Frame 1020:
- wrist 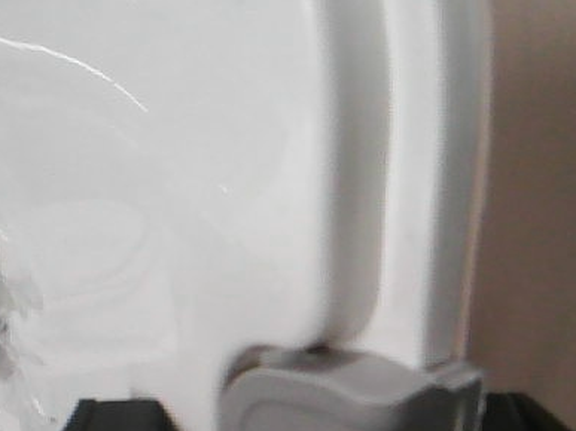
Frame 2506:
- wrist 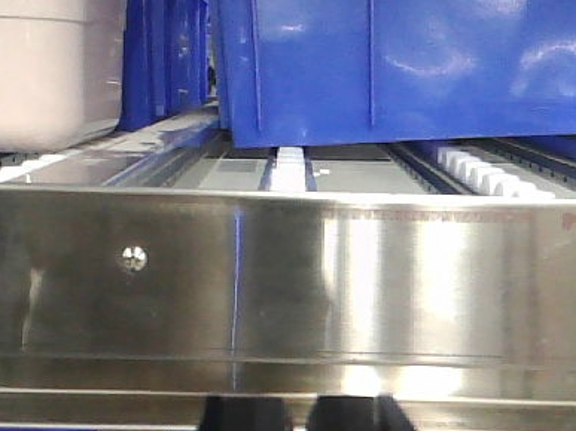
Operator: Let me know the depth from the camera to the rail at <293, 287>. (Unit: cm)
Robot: Approximately 27.3 centimeters
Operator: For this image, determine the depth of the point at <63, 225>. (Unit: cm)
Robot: Approximately 27.0 centimeters
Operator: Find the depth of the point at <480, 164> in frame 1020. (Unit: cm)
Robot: Approximately 8.4 centimeters
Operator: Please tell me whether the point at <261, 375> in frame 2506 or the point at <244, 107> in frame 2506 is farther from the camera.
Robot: The point at <244, 107> in frame 2506
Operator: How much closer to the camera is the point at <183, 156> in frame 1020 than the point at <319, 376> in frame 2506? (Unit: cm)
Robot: 18.4 centimeters
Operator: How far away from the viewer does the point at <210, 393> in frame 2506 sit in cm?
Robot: Approximately 28.1 centimeters
